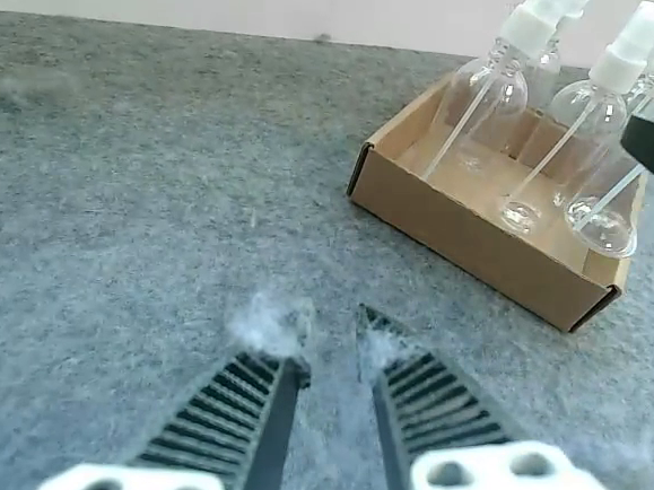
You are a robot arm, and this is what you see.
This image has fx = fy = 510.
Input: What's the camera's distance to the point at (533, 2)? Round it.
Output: 9 inches, roughly.
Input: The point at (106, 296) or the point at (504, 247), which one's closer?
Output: I'd say the point at (106, 296).
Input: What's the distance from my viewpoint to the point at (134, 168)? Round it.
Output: 11 inches, roughly.
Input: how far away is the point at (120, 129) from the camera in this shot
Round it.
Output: Approximately 12 inches.
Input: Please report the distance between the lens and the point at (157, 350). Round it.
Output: Estimated at 8 inches.
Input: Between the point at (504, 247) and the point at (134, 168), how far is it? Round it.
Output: Approximately 8 inches.
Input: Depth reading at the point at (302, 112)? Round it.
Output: 14 inches or so.
